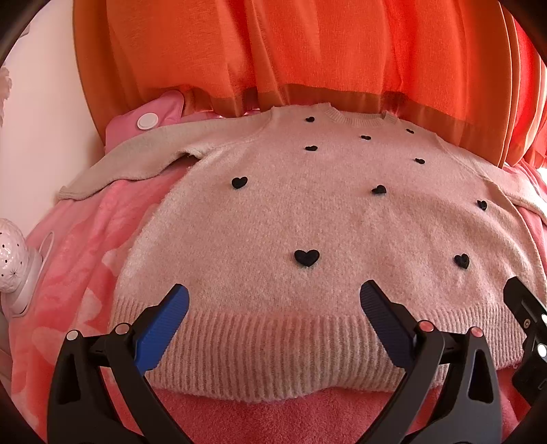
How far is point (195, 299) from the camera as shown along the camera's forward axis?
126mm

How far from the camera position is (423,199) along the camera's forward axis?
7.11 inches

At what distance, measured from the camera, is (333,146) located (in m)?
0.28

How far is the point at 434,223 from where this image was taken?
0.16 m

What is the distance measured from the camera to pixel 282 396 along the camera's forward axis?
82mm

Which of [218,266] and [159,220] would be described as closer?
[218,266]

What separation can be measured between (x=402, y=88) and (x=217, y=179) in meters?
0.46

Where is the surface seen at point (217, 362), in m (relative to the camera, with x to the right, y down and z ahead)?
(-0.031, 0.075, 0.095)

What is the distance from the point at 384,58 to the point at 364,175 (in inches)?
12.71

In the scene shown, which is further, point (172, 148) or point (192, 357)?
point (172, 148)

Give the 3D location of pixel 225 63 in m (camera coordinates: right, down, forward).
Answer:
(-0.098, -0.321, 0.327)

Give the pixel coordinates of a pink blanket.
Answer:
(79, 260)

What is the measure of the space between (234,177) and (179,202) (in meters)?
0.07

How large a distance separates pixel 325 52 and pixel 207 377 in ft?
1.66

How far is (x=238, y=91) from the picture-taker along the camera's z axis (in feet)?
1.32

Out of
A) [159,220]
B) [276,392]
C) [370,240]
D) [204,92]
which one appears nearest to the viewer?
[276,392]

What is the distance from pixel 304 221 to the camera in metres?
0.17

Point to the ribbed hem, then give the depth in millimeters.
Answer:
(274, 352), 99 millimeters

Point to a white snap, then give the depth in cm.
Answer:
[149, 120], 33.7 cm

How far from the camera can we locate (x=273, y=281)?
134 millimetres

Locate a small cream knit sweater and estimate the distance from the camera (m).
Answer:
(308, 219), 0.174 m

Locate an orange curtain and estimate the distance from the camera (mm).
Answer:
[308,51], 319 mm
